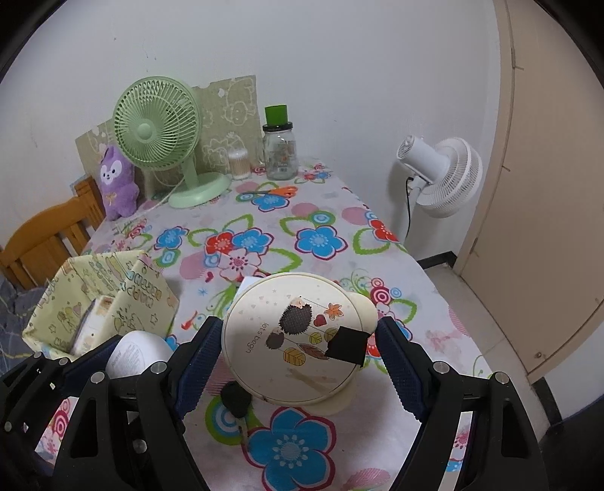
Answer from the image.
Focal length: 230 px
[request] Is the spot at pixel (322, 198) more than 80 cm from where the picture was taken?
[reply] no
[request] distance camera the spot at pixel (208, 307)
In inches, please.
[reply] 11 in
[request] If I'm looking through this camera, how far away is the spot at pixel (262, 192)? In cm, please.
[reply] 51 cm
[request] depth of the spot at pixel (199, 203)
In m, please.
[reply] 0.50 m
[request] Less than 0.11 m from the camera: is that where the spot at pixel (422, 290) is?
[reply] no
